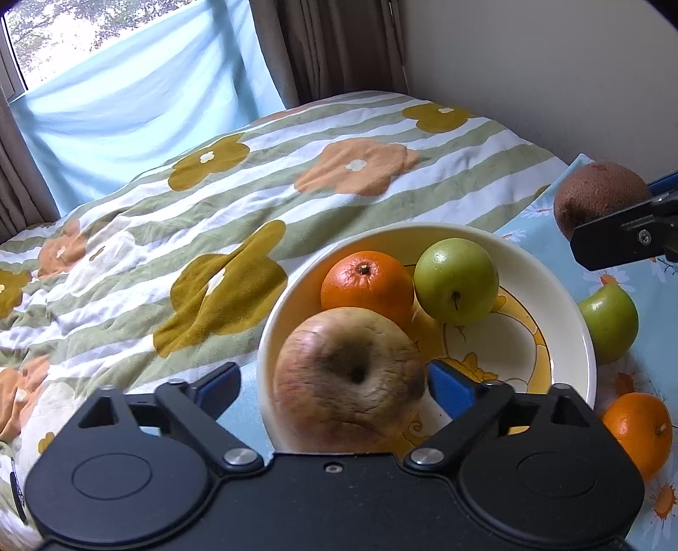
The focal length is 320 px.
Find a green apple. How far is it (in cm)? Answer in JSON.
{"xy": [455, 272], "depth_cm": 17.1}
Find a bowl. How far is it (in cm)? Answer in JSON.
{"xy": [533, 341], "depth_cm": 17.8}
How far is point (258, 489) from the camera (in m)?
0.052
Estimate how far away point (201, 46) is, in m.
0.911
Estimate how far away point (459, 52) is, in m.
0.804
